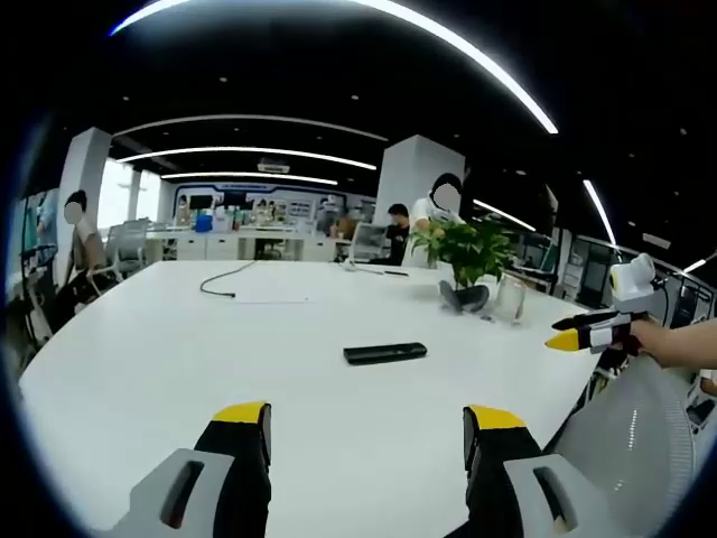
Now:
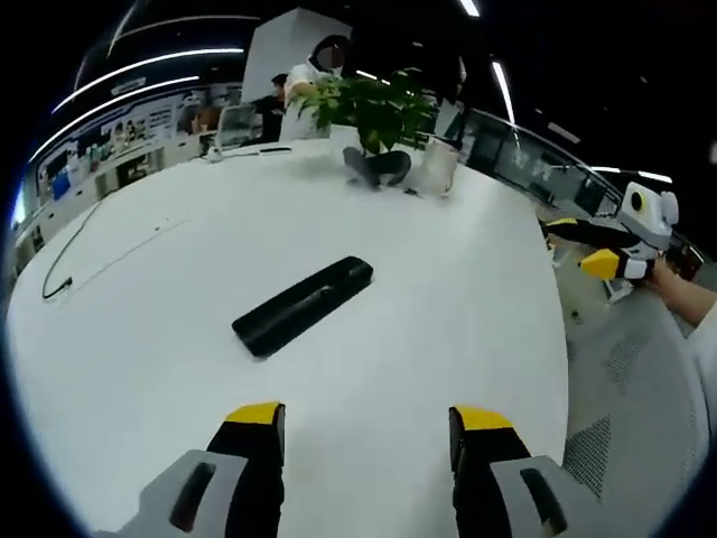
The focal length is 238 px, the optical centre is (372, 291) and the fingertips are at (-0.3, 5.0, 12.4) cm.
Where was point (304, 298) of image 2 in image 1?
[385, 352]
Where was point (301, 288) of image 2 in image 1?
[386, 347]
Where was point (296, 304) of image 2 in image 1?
[380, 352]
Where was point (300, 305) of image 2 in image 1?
[382, 354]
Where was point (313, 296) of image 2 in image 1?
[390, 352]
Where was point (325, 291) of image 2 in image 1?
[397, 353]
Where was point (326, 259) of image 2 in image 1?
[405, 343]
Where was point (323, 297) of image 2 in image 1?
[395, 354]
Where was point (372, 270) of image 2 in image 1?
[426, 352]
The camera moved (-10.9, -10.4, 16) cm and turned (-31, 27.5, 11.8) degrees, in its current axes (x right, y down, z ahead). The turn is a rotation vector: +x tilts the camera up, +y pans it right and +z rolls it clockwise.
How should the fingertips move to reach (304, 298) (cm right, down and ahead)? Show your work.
Same point in image 1: (385, 352)
Lens distortion: small
With the camera's turn undone = (385, 352) rotated by (31, -27.5, -11.8) degrees = (261, 227)
Disparity in y = 227 − 298 = -71 px
Pixels from centre = 227 − 291 = -64 px
Depth = (focal length × move down − pixels from centre × move ahead) / disparity = (238 × (-10.4) − (-64) × 16) / (-71) = (-2475.2 − (-1024)) / (-71) = -1451.2 / (-71) = 20.4 cm
Right of the camera ≈ -6.0 cm
Down from the camera ≈ 0.6 cm
From the fingertips = (right, down, depth) − fingertips = (-6.0, 0.6, 20.4) − (-0.3, 5.0, 12.4) = (-5.7, -4.4, 8.0) cm
If I closed now, would that point be between the fingertips? no
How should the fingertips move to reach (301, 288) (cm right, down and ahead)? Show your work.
Same point in image 1: (386, 347)
Lens distortion: small
With the camera's turn undone = (386, 347) rotated by (31, -27.5, -11.8) degrees = (260, 221)
Disparity in y = 221 − 288 = -67 px
Pixels from centre = 221 − 291 = -70 px
Depth = (focal length × move down − pixels from centre × move ahead) / disparity = (238 × (-10.4) − (-70) × 16) / (-67) = (-2475.2 − (-1120)) / (-67) = -1355.2 / (-67) = 20.2 cm
Right of the camera = (x − centre x) × depth / focal length = (301 − 372) × 20.2 / 238 = -6.0 cm
Down from the camera = (y − centre y) × depth / focal length = (288 − 291) × 20.2 / 238 = -0.3 cm
From the fingertips = (right, down, depth) − fingertips = (-6.0, -0.3, 20.2) − (-0.3, 5.0, 12.4) = (-5.7, -5.3, 7.8) cm
If I closed now, would that point be between the fingertips? no
